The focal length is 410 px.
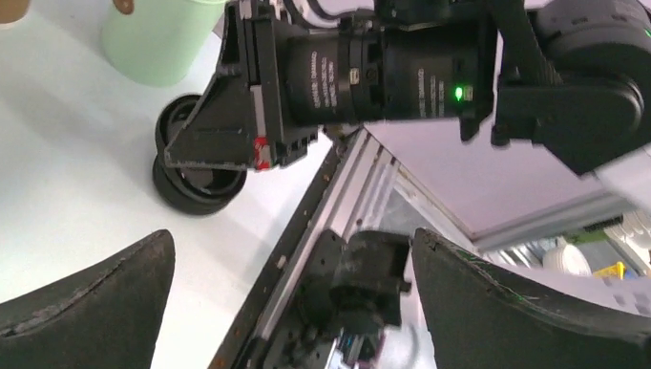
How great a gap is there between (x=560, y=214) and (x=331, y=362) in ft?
1.390

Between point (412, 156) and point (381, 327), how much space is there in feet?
1.214

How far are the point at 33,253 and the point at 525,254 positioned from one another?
825 millimetres

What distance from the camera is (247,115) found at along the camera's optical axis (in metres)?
0.234

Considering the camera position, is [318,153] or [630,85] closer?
[630,85]

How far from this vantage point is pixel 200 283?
1.338ft

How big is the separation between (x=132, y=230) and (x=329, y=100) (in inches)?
10.31

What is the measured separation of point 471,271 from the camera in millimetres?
104

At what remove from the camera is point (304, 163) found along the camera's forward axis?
57.0 centimetres

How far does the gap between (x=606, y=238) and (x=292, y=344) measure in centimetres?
81.2

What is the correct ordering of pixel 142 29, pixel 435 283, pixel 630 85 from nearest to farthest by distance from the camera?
pixel 435 283 < pixel 630 85 < pixel 142 29

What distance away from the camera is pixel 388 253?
38.2 centimetres

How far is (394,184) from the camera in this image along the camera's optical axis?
668 millimetres

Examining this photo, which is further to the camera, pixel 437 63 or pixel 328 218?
pixel 328 218

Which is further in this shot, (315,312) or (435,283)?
(315,312)

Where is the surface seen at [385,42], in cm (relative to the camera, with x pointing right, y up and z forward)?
(3.0, 7.3, 21.5)

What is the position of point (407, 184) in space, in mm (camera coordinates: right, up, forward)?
(134, 1, 692)

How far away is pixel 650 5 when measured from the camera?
1.523 ft

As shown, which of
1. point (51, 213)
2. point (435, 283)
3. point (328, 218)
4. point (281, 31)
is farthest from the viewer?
point (328, 218)

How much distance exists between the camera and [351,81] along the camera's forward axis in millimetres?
223

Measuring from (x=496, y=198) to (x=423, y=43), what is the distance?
1.761 ft

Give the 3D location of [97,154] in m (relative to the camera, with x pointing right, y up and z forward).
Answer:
(-0.228, 0.030, 0.394)

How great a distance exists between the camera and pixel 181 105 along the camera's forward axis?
324 millimetres
